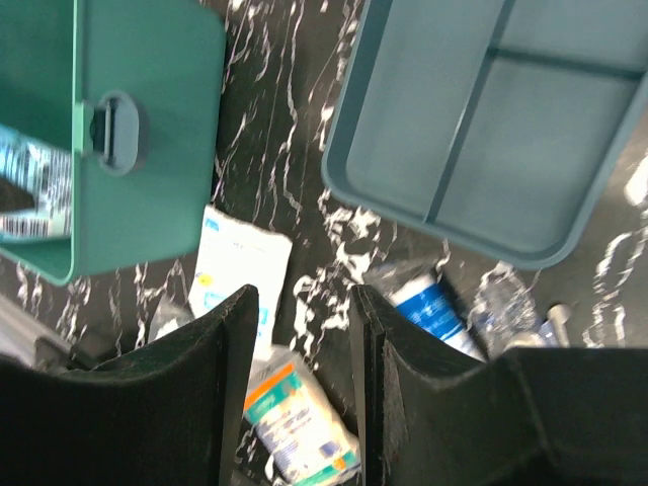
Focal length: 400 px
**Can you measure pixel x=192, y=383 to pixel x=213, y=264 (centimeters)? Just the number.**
28.0

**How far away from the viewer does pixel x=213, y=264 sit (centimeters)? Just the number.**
34.3

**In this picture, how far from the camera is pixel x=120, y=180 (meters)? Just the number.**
0.268

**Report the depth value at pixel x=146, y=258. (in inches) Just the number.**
12.4

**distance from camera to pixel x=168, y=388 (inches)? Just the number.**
2.4

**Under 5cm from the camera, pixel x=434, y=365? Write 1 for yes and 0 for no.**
0

